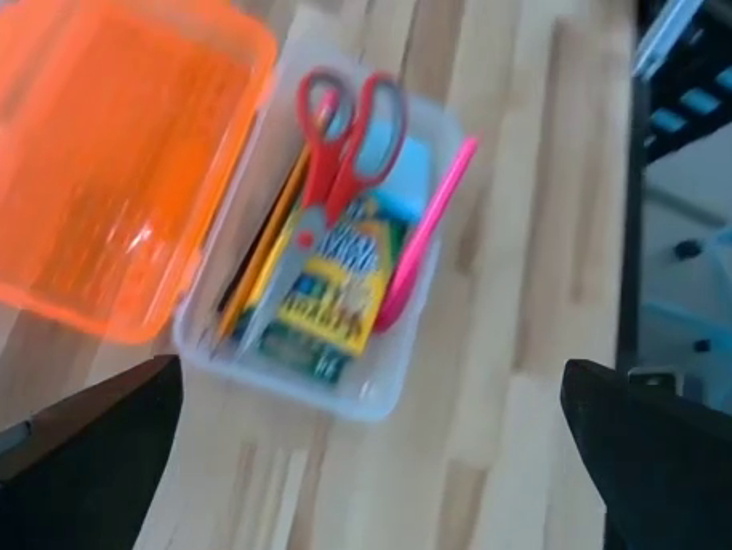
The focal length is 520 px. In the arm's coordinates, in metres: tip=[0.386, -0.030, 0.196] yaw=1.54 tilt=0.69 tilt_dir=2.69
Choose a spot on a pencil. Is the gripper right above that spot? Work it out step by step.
Pencil: at (257, 254)
Spot straight below the gripper: (238, 419)
Gap right in the image ≈ 0.003 m
Gap up in the image ≈ 0.095 m
Image right, in the arm's axes = (cos(yaw), sin(yaw)) = (cos(1.54), sin(1.54)) = (0.031, 1.000)
Image up, in the arm's axes = (-sin(yaw), cos(yaw)) = (-1.000, 0.031)
Move = gap right × image right + gap up × image up = 0.003 × (0.031, 1.000) + 0.095 × (-1.000, 0.031) = (-0.095, 0.006) m
Goal = tip + move = (0.386, -0.030) + (-0.095, 0.006) = (0.291, -0.024) m
Length of the move = √((-0.095)² + 0.006²) = 0.095 m
Lined up (within 0.02 m)? 0.095 ≥ 0.02, so no
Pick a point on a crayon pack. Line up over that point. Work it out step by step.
Crayon pack: at (337, 295)
Spot straight below the gripper: (238, 419)
Gap right in the image ≈ 0.049 m
Gap up in the image ≈ 0.070 m
Image right, in the arm's axes = (cos(yaw), sin(yaw)) = (cos(1.54), sin(1.54)) = (0.031, 1.000)
Image up, in the arm's axes = (-sin(yaw), cos(yaw)) = (-1.000, 0.031)
Move = gap right × image right + gap up × image up = 0.049 × (0.031, 1.000) + 0.070 × (-1.000, 0.031) = (-0.068, 0.051) m
Goal = tip + move = (0.386, -0.030) + (-0.068, 0.051) = (0.318, 0.021) m
Length of the move = √((-0.068)² + 0.051²) = 0.085 m
Already lined up (within 0.02 m)? 0.085 ≥ 0.02, so no
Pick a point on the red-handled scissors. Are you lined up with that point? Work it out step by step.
Red-handled scissors: at (346, 124)
Spot straight below the gripper: (238, 419)
Gap right in the image ≈ 0.049 m
Gap up in the image ≈ 0.173 m
Image right, in the arm's axes = (cos(yaw), sin(yaw)) = (cos(1.54), sin(1.54)) = (0.031, 1.000)
Image up, in the arm's axes = (-sin(yaw), cos(yaw)) = (-1.000, 0.031)
Move = gap right × image right + gap up × image up = 0.049 × (0.031, 1.000) + 0.173 × (-1.000, 0.031) = (-0.171, 0.054) m
Goal = tip + move = (0.386, -0.030) + (-0.171, 0.054) = (0.215, 0.024) m
Length of the move = √((-0.171)² + 0.054²) = 0.179 m
Lined up (within 0.02 m)? 0.179 ≥ 0.02, so no
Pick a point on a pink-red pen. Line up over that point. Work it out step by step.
Pink-red pen: at (425, 225)
Spot straight below the gripper: (238, 419)
Gap right in the image ≈ 0.105 m
Gap up in the image ≈ 0.118 m
Image right, in the arm's axes = (cos(yaw), sin(yaw)) = (cos(1.54), sin(1.54)) = (0.031, 1.000)
Image up, in the arm's axes = (-sin(yaw), cos(yaw)) = (-1.000, 0.031)
Move = gap right × image right + gap up × image up = 0.105 × (0.031, 1.000) + 0.118 × (-1.000, 0.031) = (-0.115, 0.109) m
Goal = tip + move = (0.386, -0.030) + (-0.115, 0.109) = (0.271, 0.079) m
Length of the move = √((-0.115)² + 0.109²) = 0.158 m
Already lined up (within 0.02 m)? 0.158 ≥ 0.02, so no
